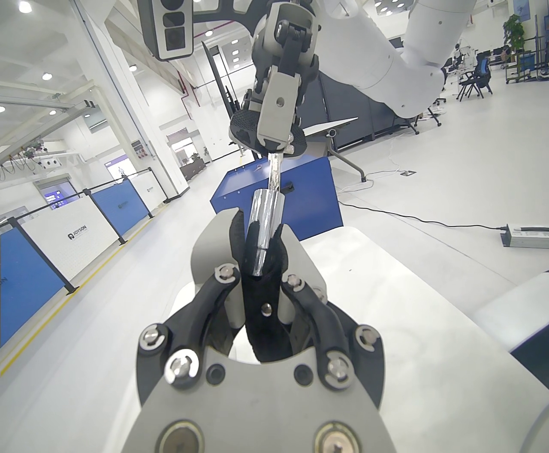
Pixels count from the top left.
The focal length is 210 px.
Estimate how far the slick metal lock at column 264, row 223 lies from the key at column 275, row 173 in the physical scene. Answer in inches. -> Estimated: 1.7 in.
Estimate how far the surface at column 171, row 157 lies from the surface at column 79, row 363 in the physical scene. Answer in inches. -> Estimated: 229.9 in.
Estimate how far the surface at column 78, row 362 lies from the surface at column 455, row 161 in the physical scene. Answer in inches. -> Estimated: 153.2 in.
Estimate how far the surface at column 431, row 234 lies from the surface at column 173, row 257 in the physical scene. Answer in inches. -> Estimated: 100.4 in.
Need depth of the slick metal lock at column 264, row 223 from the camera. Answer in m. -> The slick metal lock at column 264, row 223 sits about 0.116 m away.
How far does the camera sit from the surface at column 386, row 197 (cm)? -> It's about 198.1 cm away.
